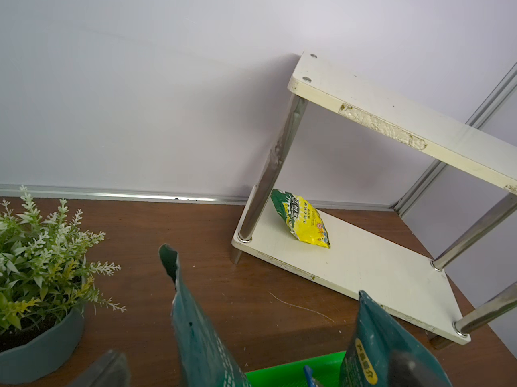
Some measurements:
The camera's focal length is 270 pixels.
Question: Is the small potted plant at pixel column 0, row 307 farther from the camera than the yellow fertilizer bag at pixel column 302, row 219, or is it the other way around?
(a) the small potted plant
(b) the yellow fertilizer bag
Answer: (b)

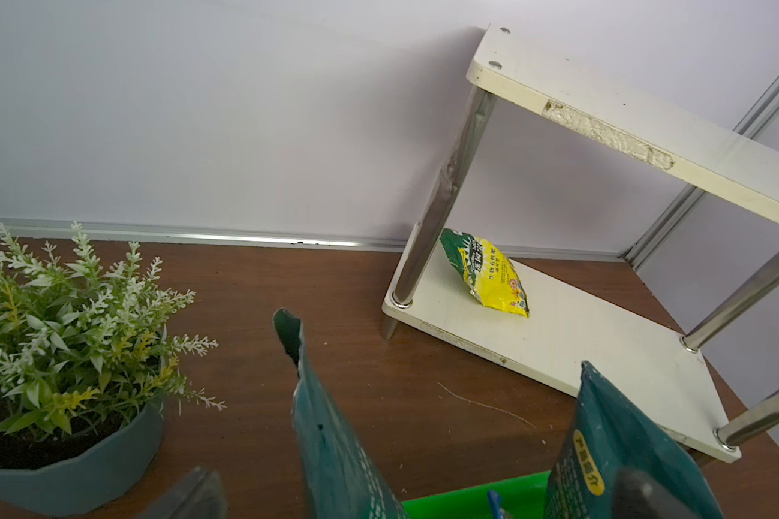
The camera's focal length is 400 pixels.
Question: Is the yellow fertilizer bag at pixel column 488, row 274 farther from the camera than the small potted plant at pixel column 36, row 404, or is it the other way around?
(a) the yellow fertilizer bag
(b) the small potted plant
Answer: (a)

